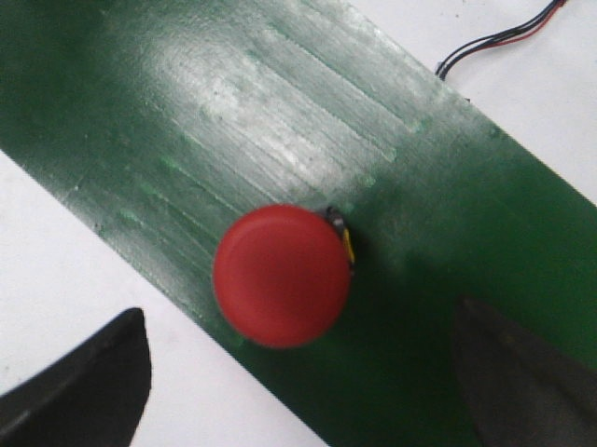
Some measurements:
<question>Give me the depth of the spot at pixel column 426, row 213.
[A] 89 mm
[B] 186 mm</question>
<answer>B</answer>
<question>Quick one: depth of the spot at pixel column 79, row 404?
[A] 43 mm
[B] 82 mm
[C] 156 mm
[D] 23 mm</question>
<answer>B</answer>
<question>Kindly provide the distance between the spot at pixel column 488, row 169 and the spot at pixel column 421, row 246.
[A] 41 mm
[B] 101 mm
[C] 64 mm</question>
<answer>A</answer>
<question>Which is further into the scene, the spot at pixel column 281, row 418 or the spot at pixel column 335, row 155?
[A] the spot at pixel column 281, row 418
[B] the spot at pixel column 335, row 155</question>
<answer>A</answer>
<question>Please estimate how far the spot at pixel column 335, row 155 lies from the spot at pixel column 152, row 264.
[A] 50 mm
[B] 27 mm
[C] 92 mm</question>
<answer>C</answer>
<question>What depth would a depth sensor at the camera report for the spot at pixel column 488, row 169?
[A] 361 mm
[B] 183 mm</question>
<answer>B</answer>
